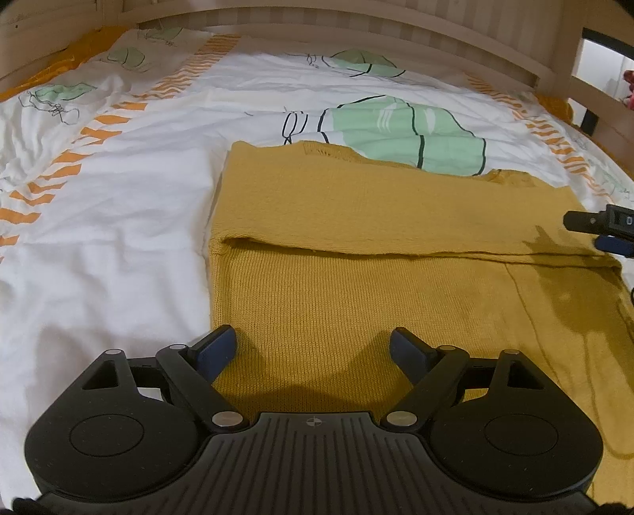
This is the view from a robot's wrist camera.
<question>When you look at this picture and think about how far things are from the camera, which would you say is nearer, the spot at [341, 201] or the white duvet at [118, 246]?
a) the white duvet at [118, 246]
b) the spot at [341, 201]</question>
<answer>a</answer>
<question>I need to know: is the wooden bed rail at [359, 42] over 190 cm from the camera?
a) Yes
b) No</question>
<answer>b</answer>
<question>Need the farther of the spot at [351, 122] and the spot at [262, 142] from the camera.
a) the spot at [262, 142]
b) the spot at [351, 122]</question>
<answer>b</answer>
<question>What depth does the camera see the spot at [380, 402] at?
a) 12 cm
b) 24 cm</question>
<answer>a</answer>
<question>How far is it from the white duvet at [118, 246] over to the spot at [487, 179]?
a) 34 cm
b) 60 cm</question>
<answer>a</answer>
<question>Based on this photo, what's the distance between the wooden bed rail at [359, 42] and the spot at [341, 201]?
a) 54 cm
b) 93 cm</question>
<answer>b</answer>
